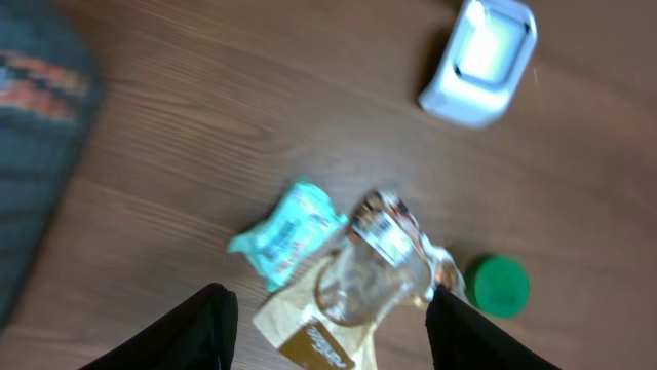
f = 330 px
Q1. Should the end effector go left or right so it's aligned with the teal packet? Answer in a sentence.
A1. I'd say left.

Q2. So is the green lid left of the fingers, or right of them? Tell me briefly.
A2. Right, no doubt.

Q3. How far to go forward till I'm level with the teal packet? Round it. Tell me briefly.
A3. About 24 centimeters along the axis.

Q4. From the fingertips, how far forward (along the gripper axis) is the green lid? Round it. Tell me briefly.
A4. 20 centimeters or so.

